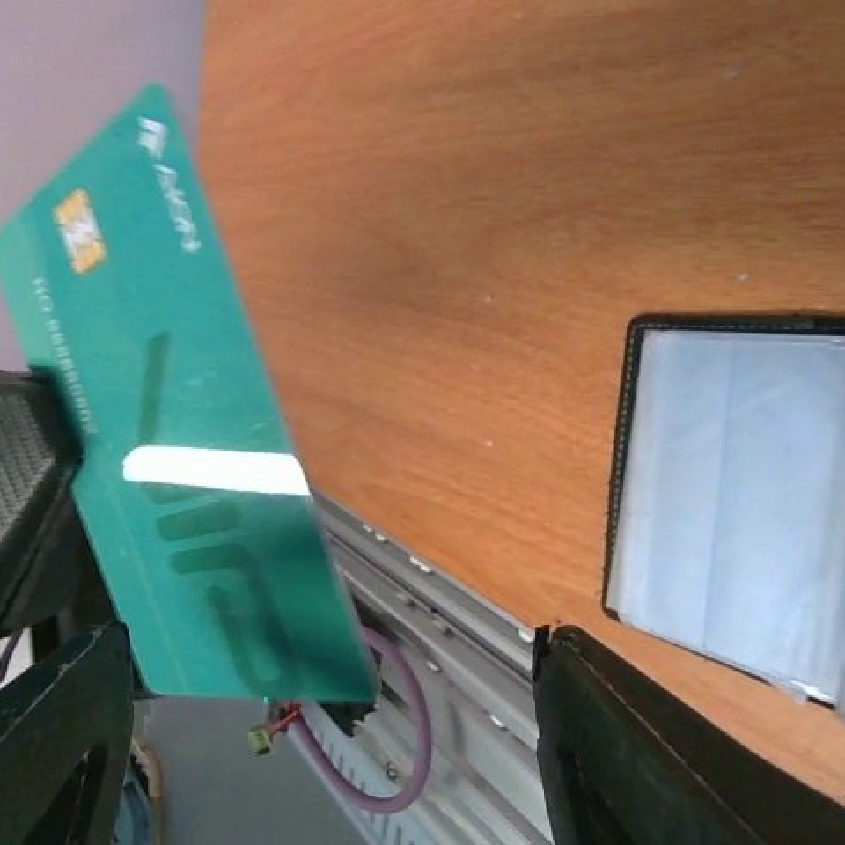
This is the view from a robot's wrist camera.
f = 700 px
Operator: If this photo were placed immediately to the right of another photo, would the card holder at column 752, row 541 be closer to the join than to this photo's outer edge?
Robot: no
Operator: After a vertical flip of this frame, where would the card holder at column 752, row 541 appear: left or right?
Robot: right
